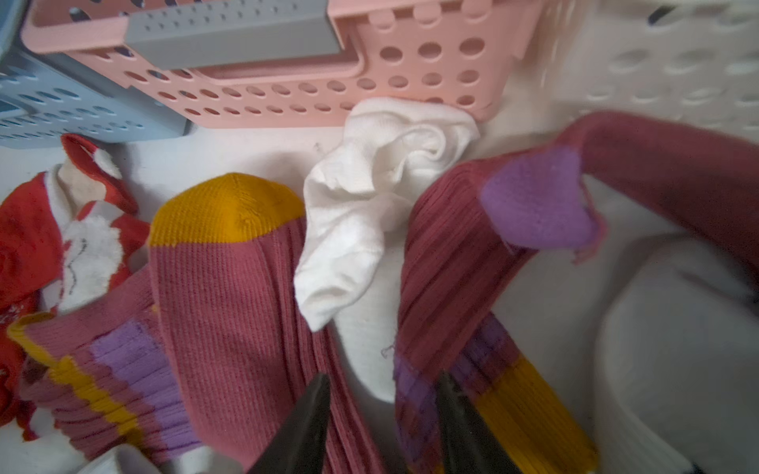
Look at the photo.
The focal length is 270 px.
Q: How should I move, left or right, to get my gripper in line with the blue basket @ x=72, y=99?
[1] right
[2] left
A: 2
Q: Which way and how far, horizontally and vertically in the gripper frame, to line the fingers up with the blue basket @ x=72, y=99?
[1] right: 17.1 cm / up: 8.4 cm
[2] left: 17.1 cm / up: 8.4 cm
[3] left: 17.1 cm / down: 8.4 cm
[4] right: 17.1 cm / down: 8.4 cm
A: 2
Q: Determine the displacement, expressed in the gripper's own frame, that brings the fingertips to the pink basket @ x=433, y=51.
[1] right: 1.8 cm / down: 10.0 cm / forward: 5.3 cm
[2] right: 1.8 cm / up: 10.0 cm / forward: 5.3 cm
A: 2
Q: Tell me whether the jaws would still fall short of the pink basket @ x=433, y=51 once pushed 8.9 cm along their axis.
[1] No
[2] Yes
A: 1
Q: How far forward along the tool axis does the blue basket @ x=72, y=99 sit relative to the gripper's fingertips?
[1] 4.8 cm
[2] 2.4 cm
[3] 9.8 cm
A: 3
